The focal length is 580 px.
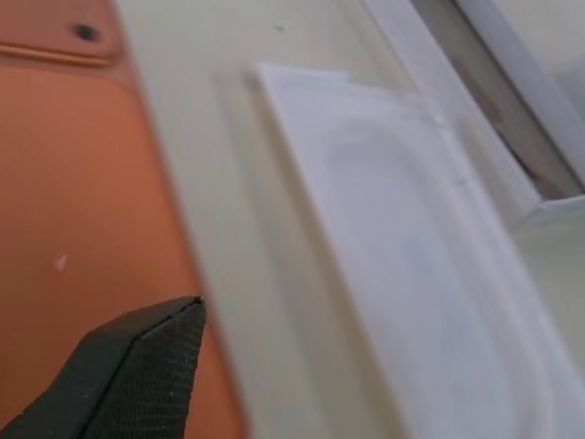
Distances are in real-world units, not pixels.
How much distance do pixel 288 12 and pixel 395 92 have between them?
5.6 cm

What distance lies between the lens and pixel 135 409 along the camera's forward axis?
72 mm

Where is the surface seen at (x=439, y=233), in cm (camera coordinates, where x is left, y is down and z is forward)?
(-5.5, 0.5, 21.1)

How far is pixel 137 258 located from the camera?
0.14 metres

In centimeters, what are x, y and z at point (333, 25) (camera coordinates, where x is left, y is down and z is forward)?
(-1.9, -8.6, 26.2)

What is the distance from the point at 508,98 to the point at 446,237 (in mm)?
141

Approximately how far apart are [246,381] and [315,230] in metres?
0.06

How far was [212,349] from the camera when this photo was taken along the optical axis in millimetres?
134

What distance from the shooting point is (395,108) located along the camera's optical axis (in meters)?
0.24

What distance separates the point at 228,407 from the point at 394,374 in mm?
55

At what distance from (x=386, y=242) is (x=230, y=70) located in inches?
3.17

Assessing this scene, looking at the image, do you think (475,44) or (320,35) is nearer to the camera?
(320,35)

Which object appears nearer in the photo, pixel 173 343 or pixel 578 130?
pixel 173 343

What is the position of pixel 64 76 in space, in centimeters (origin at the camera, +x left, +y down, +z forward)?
(6.0, -3.8, 16.1)

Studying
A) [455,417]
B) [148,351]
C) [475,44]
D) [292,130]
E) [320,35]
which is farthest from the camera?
[475,44]

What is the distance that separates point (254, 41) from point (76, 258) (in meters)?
0.12

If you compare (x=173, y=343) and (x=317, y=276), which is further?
(x=317, y=276)

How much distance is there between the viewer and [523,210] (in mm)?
240

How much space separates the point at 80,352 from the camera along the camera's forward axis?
74mm

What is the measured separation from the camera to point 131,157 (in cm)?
15.6

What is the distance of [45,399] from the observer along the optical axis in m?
0.07

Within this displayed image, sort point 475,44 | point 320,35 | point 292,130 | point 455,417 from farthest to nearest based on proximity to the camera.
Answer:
point 475,44
point 320,35
point 292,130
point 455,417

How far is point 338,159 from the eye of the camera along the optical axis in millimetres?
207
